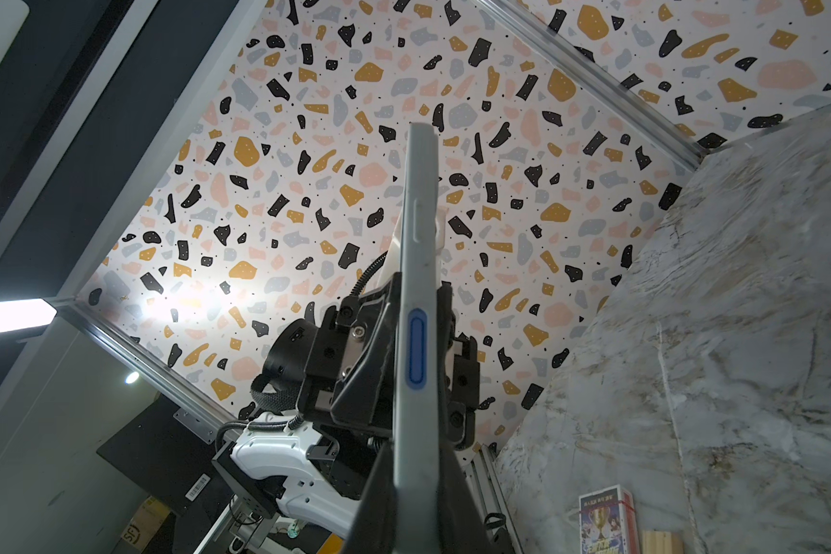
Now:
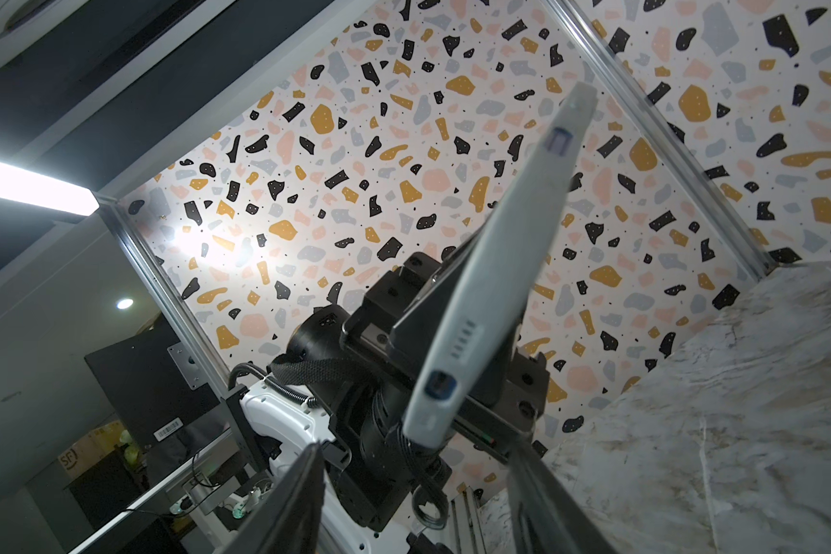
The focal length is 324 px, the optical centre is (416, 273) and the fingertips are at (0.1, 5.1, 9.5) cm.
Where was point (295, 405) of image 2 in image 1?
[279, 434]
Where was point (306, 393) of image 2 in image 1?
[286, 418]
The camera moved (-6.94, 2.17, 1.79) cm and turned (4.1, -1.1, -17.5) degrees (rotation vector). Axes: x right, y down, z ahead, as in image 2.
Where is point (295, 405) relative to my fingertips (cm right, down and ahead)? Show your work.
In image 1: (279, 434)
Lens distortion: small
Corrected for the turn = (279, 434) rotated by (-4.1, 1.1, 17.5) degrees = (235, 412)
Parallax in x = 235 - 295 = -60 px
Pixels from centre = 235 - 416 = -181 px
Depth = (focal length · move right - pixels from centre · move ahead) / parallax = (324 · (-6.94) - (-181) · 1.79) / (-60) = (-2248.56 - (-323.99)) / (-60) = -1924.57 / (-60) = 32.1 cm
Right of the camera ≈ -12.1 cm
Down from the camera ≈ 12.3 cm
Offset = (right, down, depth) - fingertips = (-12.1, 12.3, 32.1) - (0.1, 5.1, 9.5) = (-12.2, 7.2, 22.6) cm
Is that point where the fingertips would close? no
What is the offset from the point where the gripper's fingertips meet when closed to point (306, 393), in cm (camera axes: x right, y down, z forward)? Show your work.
In image 1: (286, 418)
Lens distortion: small
Corrected for the turn = (286, 418) rotated by (-4.1, 1.1, 17.5) degrees = (247, 398)
Parallax in x = 247 - 306 = -59 px
Pixels from centre = 247 - 416 = -169 px
Depth = (focal length · move right - pixels from centre · move ahead) / parallax = (324 · (-6.94) - (-169) · 1.79) / (-59) = (-2248.56 - (-302.51)) / (-59) = -1946.05 / (-59) = 33.0 cm
Right of the camera ≈ -11.2 cm
Down from the camera ≈ 11.5 cm
Offset = (right, down, depth) - fingertips = (-11.2, 11.5, 33.0) - (0.1, 5.1, 9.5) = (-11.3, 6.4, 23.5) cm
Is that point where the fingertips would close? no
